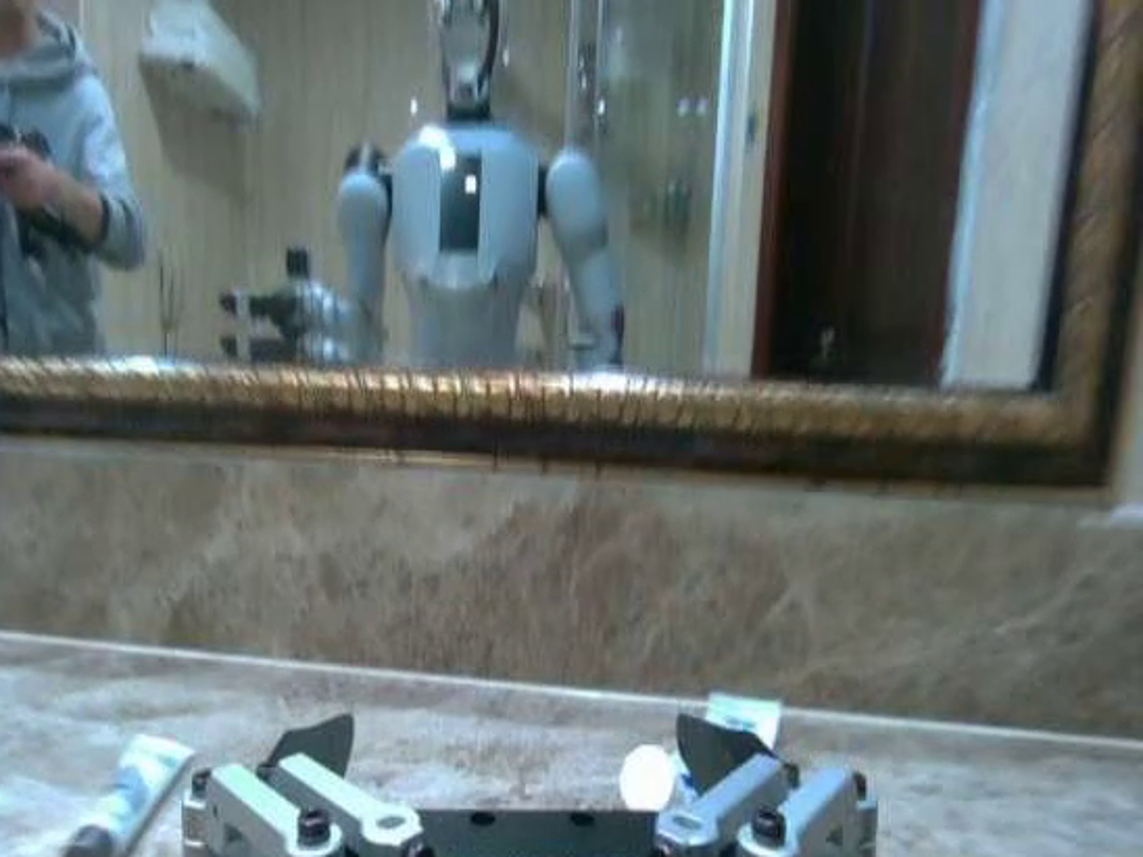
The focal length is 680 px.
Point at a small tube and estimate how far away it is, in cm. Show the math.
Location: (122, 810)
Opposite edges: (98, 801), (144, 830)
Size in the image = √((144 - 98)² + (830 - 801)²) = 54 px
Physical size ≈ 2.7 cm
Depth = focal length · physical size / size in the image = 680 · 2.7 / 54 = 34.0 cm
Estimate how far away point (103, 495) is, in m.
0.55
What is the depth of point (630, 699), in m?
0.51
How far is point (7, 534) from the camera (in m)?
0.56
